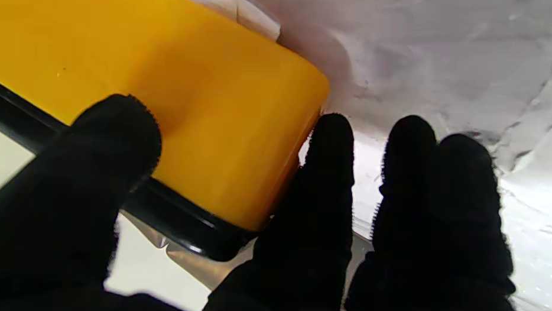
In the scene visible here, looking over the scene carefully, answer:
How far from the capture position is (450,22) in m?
0.084

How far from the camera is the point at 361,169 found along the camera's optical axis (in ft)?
0.725

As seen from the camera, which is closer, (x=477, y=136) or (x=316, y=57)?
(x=477, y=136)

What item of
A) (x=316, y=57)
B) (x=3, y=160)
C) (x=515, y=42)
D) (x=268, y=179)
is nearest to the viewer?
(x=515, y=42)

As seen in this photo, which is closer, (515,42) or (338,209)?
(515,42)

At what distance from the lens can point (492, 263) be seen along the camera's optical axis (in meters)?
0.069

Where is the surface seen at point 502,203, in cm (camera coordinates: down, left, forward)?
(2.3, -10.8, 14.7)

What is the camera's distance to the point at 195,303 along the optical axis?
48.5cm

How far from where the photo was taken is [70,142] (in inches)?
2.78

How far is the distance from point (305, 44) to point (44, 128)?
0.100 meters

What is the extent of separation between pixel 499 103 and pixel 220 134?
0.294 feet

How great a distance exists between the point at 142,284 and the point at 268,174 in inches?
19.19

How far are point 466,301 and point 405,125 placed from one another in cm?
5.5

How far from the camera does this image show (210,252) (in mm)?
103

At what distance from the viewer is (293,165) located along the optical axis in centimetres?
11.6

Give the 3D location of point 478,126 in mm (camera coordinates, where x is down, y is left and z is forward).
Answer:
(-10, -74, 113)

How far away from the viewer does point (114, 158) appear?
0.238 feet

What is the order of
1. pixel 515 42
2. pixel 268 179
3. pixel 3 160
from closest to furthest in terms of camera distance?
pixel 515 42
pixel 268 179
pixel 3 160

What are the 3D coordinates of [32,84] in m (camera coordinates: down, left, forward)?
(-0.024, 0.084, 0.115)

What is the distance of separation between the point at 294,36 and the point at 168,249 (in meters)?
0.475

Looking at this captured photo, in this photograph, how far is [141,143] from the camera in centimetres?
7.9

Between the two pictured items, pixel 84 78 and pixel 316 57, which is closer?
pixel 84 78

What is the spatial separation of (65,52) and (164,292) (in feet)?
1.512
